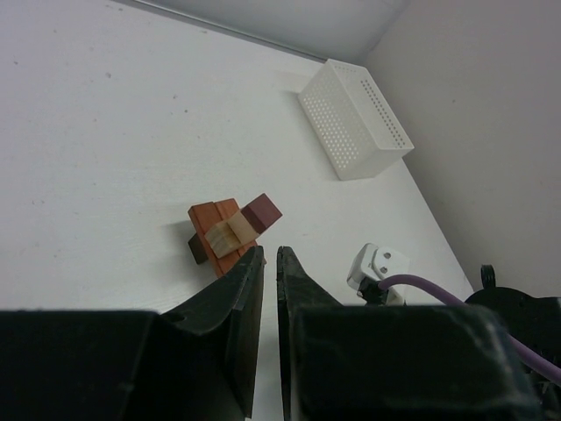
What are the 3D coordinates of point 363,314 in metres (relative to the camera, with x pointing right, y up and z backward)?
(0.008, -0.010, -0.033)

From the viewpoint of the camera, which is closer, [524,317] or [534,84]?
[524,317]

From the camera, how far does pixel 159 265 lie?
36.1cm

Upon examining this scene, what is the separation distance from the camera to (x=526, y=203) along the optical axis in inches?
27.62

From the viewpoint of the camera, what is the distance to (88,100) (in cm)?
40.6

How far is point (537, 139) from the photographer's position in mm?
677

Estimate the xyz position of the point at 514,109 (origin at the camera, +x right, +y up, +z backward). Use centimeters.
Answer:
(48.2, 22.1, -70.4)

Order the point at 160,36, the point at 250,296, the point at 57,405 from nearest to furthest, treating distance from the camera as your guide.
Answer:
the point at 57,405 → the point at 250,296 → the point at 160,36

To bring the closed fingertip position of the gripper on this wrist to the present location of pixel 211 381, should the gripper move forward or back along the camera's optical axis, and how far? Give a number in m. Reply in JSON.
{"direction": "back", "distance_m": 0.089}

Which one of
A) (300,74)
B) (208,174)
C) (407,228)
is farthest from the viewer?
(300,74)

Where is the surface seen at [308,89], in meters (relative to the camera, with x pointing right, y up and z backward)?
(0.049, 0.241, -0.656)

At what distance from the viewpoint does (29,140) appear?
0.345 meters

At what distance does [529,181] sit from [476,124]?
166mm

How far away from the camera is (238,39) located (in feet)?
2.123

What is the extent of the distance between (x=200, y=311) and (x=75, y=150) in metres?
0.368

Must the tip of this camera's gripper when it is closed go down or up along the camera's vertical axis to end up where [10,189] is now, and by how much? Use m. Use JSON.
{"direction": "up", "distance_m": 0.041}

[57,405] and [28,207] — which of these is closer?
[57,405]

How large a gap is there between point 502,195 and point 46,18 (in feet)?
2.815

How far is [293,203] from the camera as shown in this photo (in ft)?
1.711

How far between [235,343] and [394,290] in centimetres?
22.6

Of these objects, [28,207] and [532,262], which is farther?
[532,262]

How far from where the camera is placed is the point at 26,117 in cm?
35.5

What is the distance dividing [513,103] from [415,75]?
244mm

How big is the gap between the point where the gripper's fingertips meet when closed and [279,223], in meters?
0.337

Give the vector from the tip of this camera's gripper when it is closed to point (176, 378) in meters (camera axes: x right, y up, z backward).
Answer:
(-0.009, -0.007, 0.102)

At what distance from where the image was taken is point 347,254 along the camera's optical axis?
53.4cm

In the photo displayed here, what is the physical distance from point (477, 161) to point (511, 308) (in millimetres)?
638
